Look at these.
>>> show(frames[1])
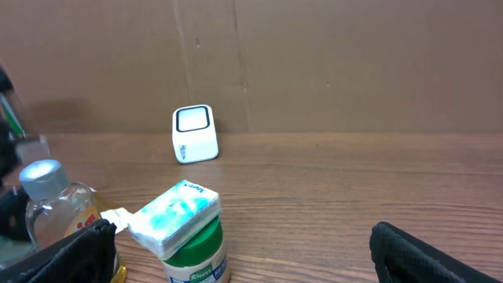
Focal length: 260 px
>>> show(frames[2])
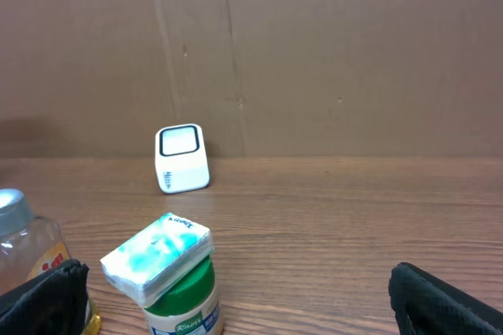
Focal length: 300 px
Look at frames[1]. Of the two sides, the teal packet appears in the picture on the left.
